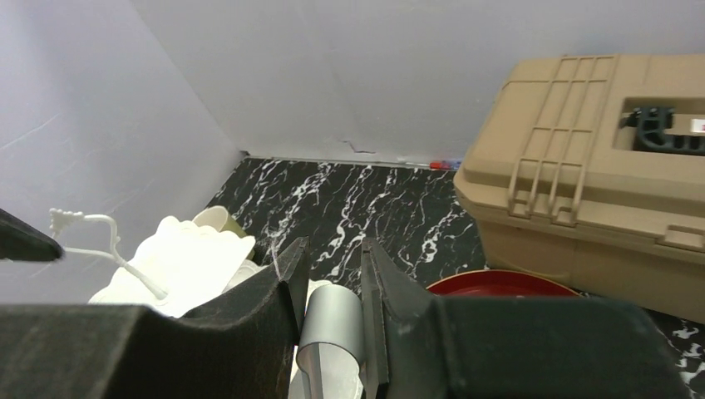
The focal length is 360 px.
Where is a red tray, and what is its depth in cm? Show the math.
Position in the image: (485, 283)
Opposite edges: (435, 283), (555, 283)
Span in pixels = 555 - 435 = 120 px
True span ≈ 15.0 cm
Depth = focal length · true span / span in pixels = 360 · 15.0 / 120 = 45.0 cm
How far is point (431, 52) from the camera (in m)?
0.558
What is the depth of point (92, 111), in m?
0.693
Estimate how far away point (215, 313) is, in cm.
7.0
